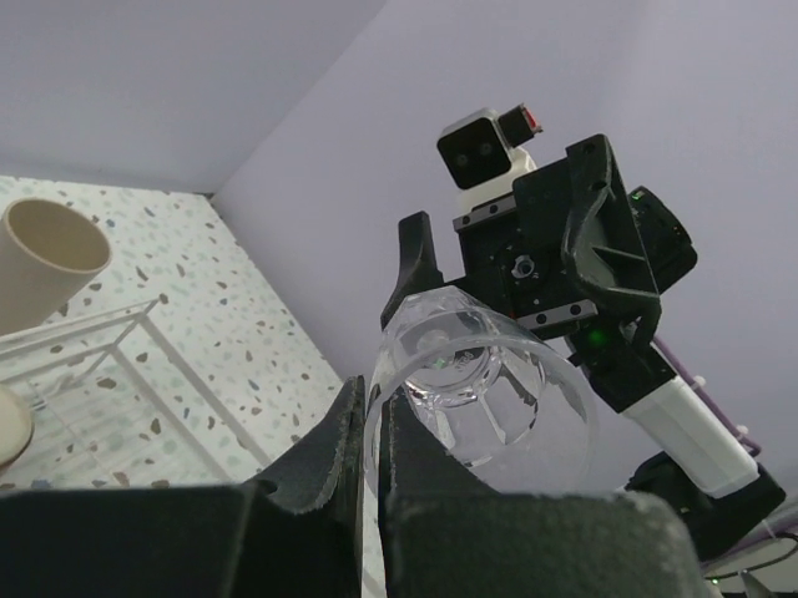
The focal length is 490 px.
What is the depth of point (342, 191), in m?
0.905
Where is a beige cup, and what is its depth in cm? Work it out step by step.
Pixel: (54, 249)
Edge pixels: (55, 202), (55, 310)
Size in pixels = 310 - 202 = 108 px
Actual size ≈ 10.2 cm
Depth = focal length * actual size / size in pixels = 490 * 10.2 / 108 = 46.3 cm
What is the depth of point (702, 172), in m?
0.717
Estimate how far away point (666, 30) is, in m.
0.708
